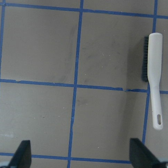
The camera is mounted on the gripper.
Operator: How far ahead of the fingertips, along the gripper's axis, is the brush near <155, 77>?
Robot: Around 31.4 cm.
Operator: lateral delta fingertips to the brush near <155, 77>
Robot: Right: 23.8 cm.
